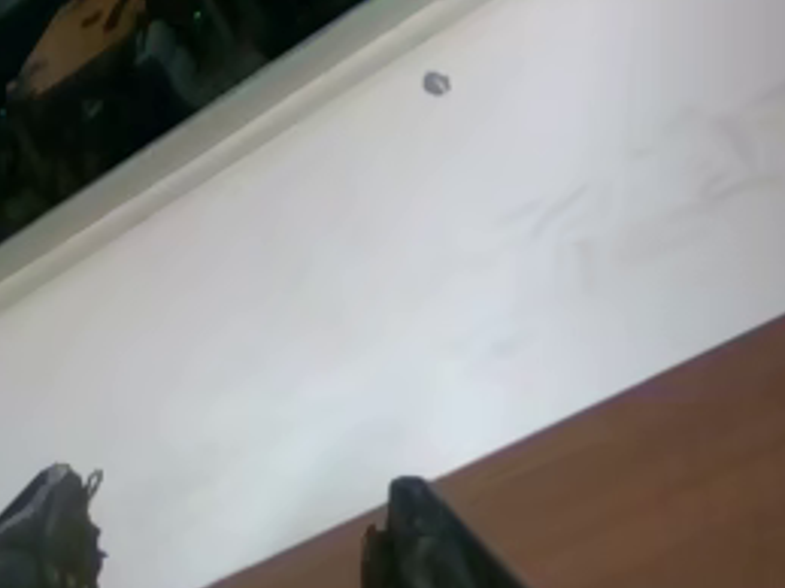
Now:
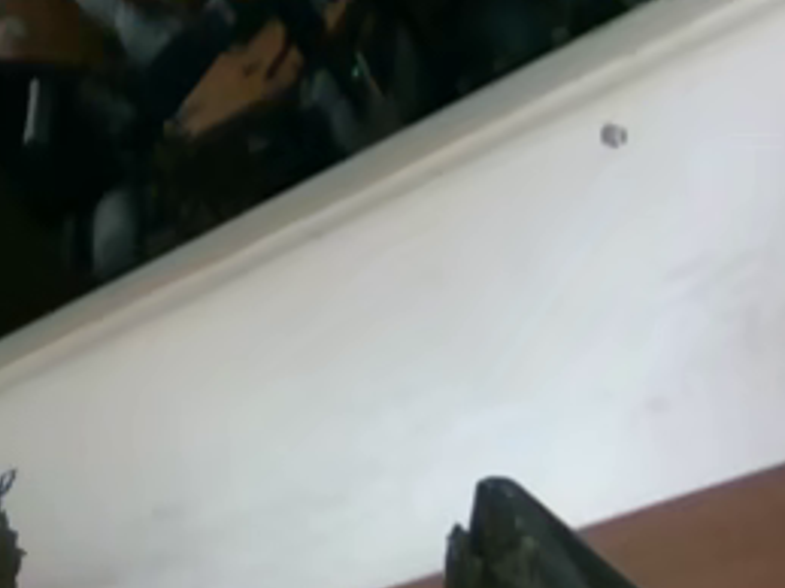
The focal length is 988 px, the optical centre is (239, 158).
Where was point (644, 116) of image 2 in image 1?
[465, 60]
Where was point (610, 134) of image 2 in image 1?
[433, 82]
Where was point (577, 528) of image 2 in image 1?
[443, 475]
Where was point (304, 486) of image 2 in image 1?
[166, 472]
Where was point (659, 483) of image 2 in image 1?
[517, 420]
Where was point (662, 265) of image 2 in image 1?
[498, 208]
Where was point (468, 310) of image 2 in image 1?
[310, 276]
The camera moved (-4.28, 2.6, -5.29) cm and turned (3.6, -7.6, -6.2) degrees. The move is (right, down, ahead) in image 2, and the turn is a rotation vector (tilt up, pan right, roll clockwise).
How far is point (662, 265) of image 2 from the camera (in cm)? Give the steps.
In image 1: (498, 208)
Lens distortion: small
Corrected for the turn = (498, 208) rotated by (-3.6, 7.6, 6.2) degrees = (635, 311)
Shift in y = 311 - 265 = 46 px
Pixels from centre = 311 - 158 = 153 px
Depth = (focal length * move down - pixels from centre * move ahead) / shift = (988 * 2.6 - 153 * (-5.29)) / 46 = (2568.8 - (-809.37)) / 46 = 3378.17 / 46 = 73.4 cm
